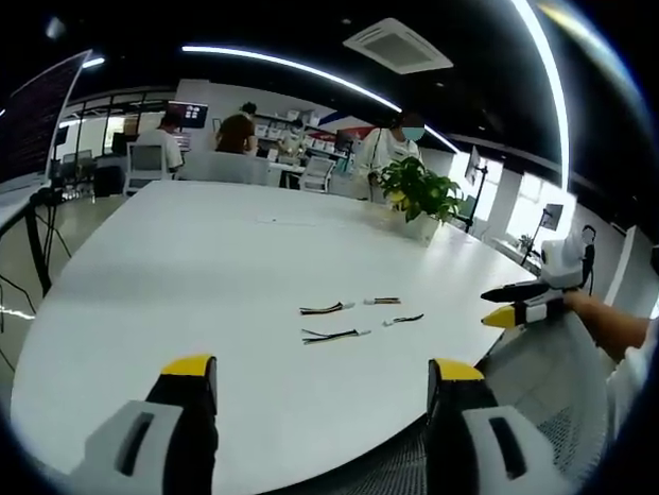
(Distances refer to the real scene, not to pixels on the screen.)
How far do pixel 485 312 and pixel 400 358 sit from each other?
0.34 meters

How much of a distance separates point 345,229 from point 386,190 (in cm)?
35.0

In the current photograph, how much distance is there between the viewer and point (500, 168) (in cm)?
414.7

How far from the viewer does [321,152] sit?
17.456 ft

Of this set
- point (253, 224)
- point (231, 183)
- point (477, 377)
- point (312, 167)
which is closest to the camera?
point (477, 377)

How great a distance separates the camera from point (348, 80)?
3.59m

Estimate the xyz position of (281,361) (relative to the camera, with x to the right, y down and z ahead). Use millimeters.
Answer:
(-52, 123, 217)

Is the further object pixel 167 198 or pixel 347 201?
pixel 347 201

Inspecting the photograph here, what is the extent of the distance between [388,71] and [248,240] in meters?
4.11

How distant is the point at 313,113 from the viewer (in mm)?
5348

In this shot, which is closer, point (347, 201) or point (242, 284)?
point (242, 284)

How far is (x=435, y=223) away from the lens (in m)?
0.82

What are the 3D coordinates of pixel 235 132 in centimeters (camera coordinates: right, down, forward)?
(-104.8, -130.1, 211.7)

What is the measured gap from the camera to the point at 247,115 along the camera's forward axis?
86.74 inches

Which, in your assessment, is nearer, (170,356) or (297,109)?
(170,356)

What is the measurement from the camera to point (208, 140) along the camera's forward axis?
4.56 metres

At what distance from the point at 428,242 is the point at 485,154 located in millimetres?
5668

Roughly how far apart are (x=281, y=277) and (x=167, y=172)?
210.3cm

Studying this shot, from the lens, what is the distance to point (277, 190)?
113.9cm

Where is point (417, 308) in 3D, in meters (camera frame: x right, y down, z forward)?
(0.167, 0.114, 0.391)

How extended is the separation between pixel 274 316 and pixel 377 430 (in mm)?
193

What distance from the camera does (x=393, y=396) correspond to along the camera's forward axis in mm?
201

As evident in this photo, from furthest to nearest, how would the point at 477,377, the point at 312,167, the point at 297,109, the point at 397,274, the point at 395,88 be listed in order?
the point at 297,109 → the point at 395,88 → the point at 312,167 → the point at 397,274 → the point at 477,377
